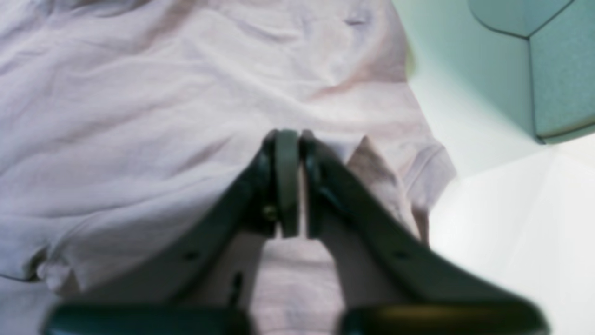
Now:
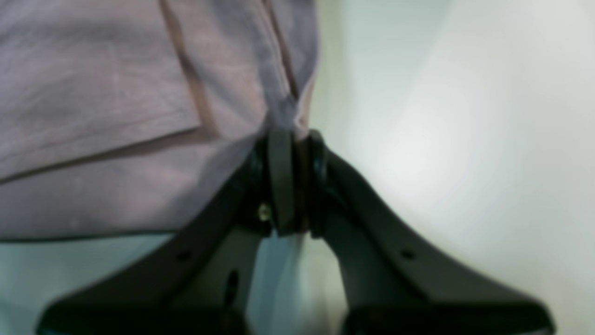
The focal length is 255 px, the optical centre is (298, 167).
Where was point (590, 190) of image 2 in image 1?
out of view
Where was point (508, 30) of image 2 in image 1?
[535, 300]
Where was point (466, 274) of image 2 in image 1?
on the gripper
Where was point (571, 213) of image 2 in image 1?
out of view
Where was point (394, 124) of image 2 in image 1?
out of view
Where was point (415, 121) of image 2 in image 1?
out of view
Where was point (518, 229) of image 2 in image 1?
out of view
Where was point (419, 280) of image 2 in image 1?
on the gripper
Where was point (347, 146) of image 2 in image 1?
out of view
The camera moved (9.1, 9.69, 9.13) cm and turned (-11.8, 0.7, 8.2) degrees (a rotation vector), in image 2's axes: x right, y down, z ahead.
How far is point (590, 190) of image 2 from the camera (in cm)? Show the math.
Match in image 1: out of view, so can't triangulate
Depth ~ 12.0 cm
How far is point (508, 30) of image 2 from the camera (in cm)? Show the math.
Match in image 1: (535, 300)
Lens distortion: small
With the camera's turn undone = (535, 300) rotated by (11.8, -0.7, -8.2) degrees = (525, 207)
Disparity in y = 207 - 30 = 177 px
Pixels from centre = 207 - 167 = 40 px
Depth = (focal length * move down - pixels from centre * move ahead) / disparity = (255 * 9.69 - 40 * 9.13) / 177 = (2470.95 - 365.2) / 177 = 2105.75 / 177 = 11.9 cm
